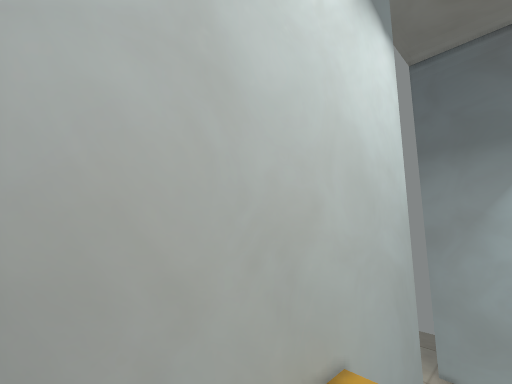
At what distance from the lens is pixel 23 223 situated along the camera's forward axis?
25.9cm

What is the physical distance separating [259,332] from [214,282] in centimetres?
14.6

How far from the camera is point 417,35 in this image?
1876 millimetres

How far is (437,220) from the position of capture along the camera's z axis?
1991mm

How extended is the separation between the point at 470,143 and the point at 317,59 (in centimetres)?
185.9

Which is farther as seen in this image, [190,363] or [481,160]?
[481,160]

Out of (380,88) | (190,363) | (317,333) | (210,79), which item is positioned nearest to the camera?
(190,363)

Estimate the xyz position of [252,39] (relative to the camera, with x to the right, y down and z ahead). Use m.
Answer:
(-0.007, -0.327, 0.533)

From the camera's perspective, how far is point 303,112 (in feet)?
2.094

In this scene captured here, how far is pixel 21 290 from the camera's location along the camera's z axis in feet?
0.829

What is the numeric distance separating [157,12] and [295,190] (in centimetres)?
41.8

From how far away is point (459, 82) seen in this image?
6.440 ft

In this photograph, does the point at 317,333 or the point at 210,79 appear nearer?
the point at 210,79

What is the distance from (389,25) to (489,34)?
127.6 centimetres

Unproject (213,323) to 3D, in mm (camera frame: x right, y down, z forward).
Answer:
(-68, 211, 399)

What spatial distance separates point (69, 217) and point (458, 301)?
8.082 ft

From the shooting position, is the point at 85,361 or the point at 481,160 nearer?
the point at 85,361

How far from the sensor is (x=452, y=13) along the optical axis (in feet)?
5.517

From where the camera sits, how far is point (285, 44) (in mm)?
614

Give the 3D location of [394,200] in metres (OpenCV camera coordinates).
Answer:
(0.579, 0.036, 1.039)

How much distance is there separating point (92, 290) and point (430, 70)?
2730 mm

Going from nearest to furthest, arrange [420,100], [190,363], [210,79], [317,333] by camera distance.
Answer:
[190,363], [210,79], [317,333], [420,100]

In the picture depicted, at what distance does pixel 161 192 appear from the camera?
362mm
